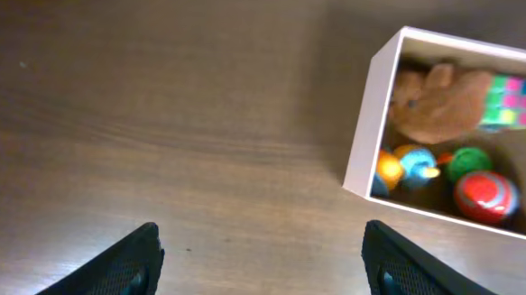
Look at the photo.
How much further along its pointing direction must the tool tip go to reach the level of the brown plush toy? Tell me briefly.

0.235 metres.

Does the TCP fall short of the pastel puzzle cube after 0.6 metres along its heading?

Nope

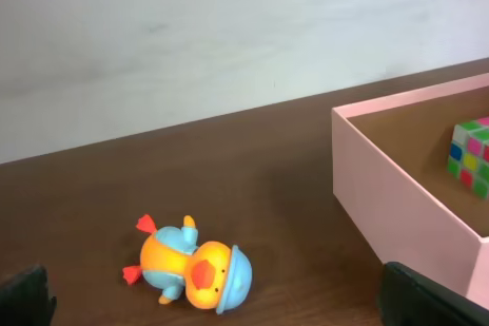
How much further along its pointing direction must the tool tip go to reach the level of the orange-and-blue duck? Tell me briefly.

0.133 metres.

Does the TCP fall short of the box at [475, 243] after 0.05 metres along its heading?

Yep

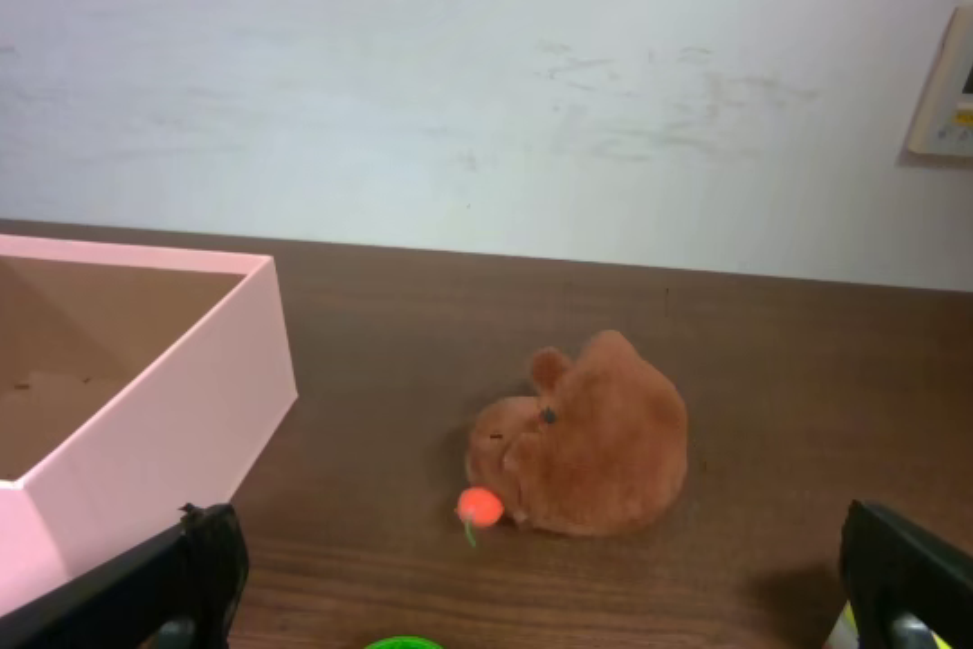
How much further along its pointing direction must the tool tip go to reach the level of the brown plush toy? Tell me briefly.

0.155 metres.

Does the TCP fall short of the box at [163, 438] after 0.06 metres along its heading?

Yep

